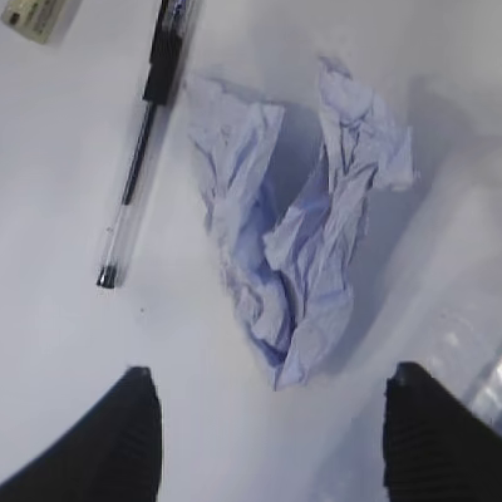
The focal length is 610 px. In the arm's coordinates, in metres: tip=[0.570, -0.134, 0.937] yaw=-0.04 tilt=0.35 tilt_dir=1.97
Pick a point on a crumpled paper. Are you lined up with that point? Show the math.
Crumpled paper: pixel (296, 246)
Where the gripper would land: (305, 290)
Offset right in the picture ≈ -0.003 m
Offset up in the picture ≈ 0.016 m
Picture right, in the arm's axes = (cos(yaw), sin(yaw)) = (cos(-0.04), sin(-0.04)) = (0.999, -0.040)
Picture up, in the arm's axes = (-sin(yaw), cos(yaw)) = (0.040, 0.999)
Move = offset right × picture right + offset up × picture up = -0.003 × (0.999, -0.040) + 0.016 × (0.040, 0.999) = (-0.002, 0.016) m
New position = tip + move = (0.570, -0.134) + (-0.002, 0.016) = (0.568, -0.118) m
Distance to move = √((-0.002)² + 0.016²) = 0.016 m
Lined up (within 0.02 m)? 0.016 < 0.02, so yes
